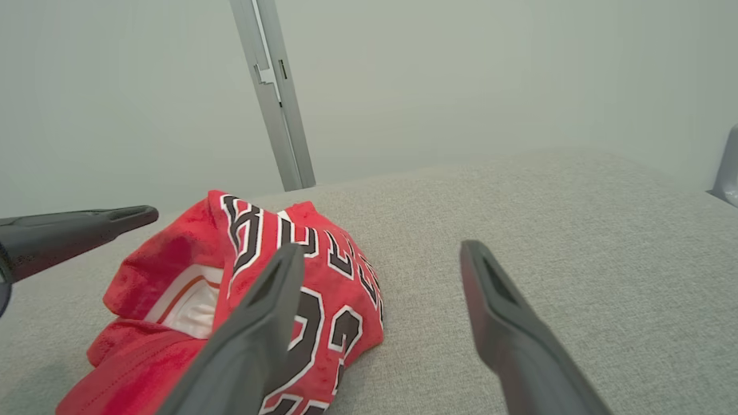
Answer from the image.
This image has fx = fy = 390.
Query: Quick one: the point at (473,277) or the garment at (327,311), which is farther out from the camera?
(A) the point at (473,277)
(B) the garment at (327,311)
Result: B
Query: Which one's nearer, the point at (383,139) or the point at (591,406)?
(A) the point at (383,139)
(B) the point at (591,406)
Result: B
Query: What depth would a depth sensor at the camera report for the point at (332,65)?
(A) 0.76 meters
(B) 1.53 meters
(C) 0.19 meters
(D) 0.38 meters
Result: A
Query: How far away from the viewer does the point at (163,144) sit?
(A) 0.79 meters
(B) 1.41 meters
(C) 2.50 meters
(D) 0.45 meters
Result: A
